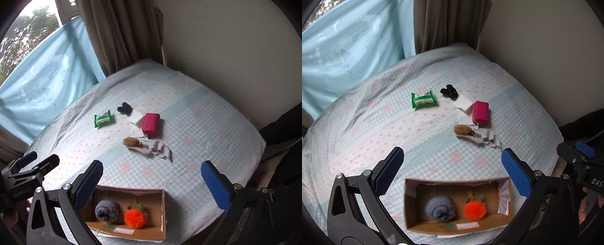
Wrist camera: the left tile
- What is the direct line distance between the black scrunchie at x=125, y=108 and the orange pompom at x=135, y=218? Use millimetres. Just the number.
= 492
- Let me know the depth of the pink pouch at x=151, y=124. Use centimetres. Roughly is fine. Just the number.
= 48
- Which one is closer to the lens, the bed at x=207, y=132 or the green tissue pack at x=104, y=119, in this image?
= bed
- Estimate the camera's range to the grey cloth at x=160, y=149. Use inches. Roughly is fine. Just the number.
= 17
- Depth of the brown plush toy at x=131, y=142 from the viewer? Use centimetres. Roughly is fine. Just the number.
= 45
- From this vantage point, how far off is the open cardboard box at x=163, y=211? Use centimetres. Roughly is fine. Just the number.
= 26
